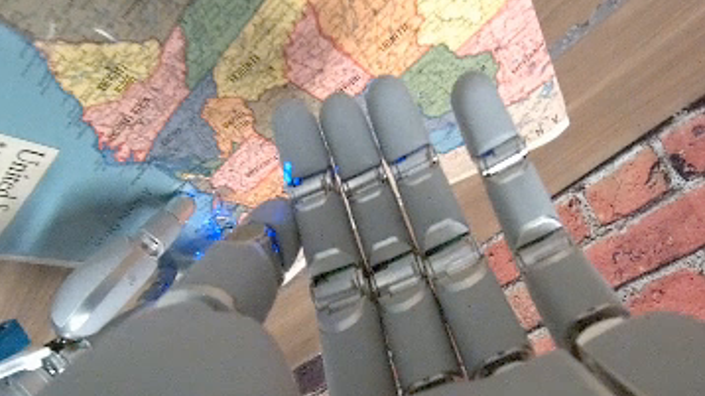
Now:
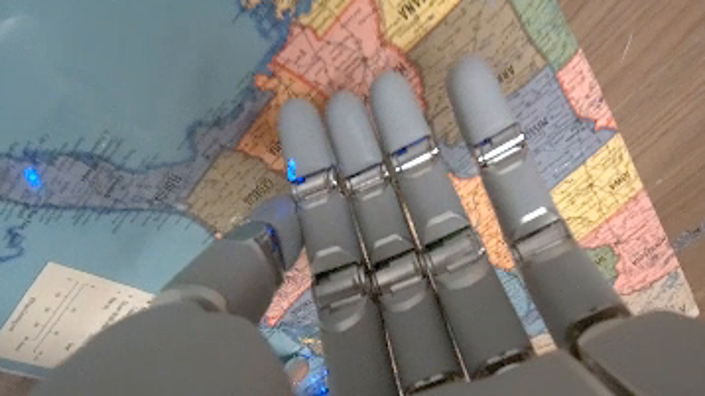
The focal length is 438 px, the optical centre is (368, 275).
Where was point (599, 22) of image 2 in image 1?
out of view
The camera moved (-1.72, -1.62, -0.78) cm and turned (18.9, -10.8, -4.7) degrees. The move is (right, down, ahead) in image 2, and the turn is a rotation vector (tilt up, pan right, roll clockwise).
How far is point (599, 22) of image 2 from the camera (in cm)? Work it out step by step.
Same point in image 1: out of view, so can't triangulate
Depth by eye ≈ 22.0 cm
